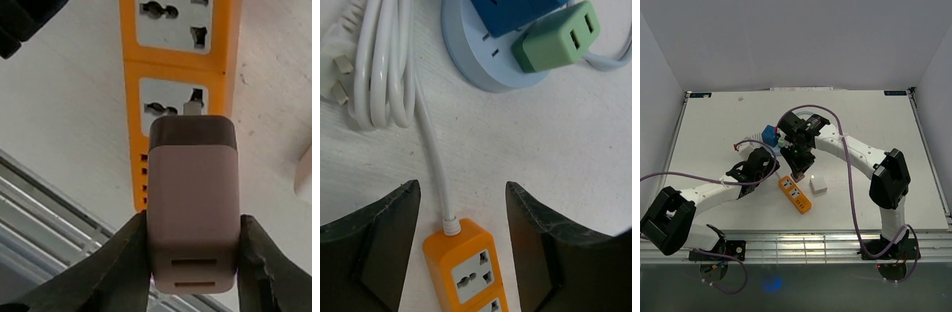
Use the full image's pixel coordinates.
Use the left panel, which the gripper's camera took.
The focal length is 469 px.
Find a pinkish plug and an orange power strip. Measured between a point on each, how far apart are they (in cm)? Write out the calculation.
Pinkish plug: pixel (193, 178), depth ≈ 13.2 cm
Orange power strip: pixel (182, 11), depth ≈ 19.6 cm
Offset in the image plane ≈ 7.0 cm
Depth offset = 19.6 - 13.2 = 6.4 cm
Distance = sqrt(offset in the image plane^2 + depth offset^2) = sqrt(7.0^2 + 6.4^2) = 9.5 cm
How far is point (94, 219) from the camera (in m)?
0.339
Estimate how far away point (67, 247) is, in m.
0.366
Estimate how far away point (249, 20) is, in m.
0.225
